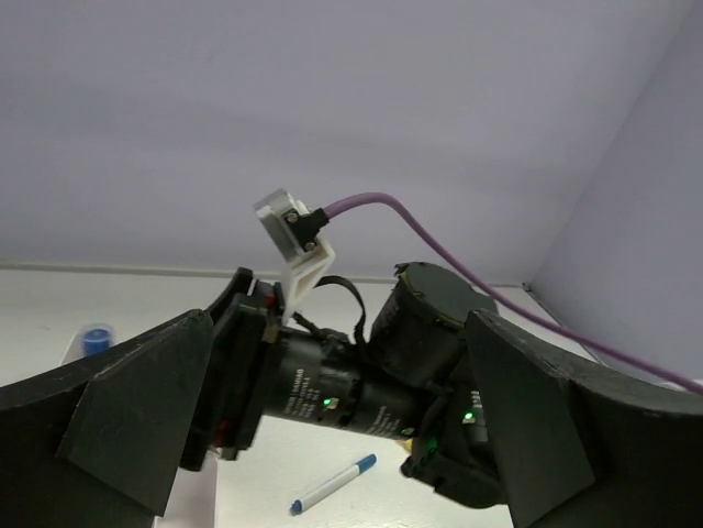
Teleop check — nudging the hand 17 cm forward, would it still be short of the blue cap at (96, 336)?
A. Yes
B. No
B. No
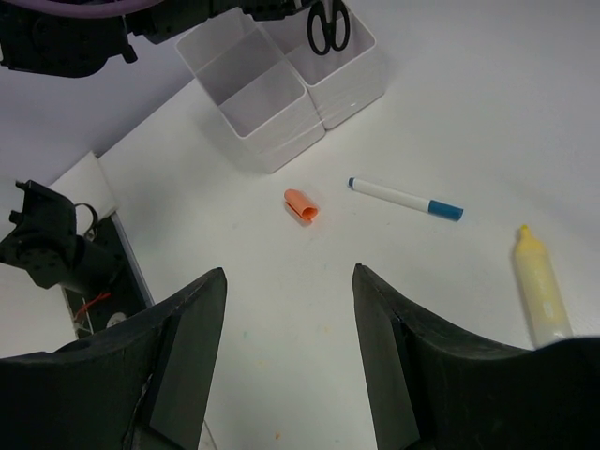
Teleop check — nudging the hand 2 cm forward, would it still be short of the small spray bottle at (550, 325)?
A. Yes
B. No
A. Yes
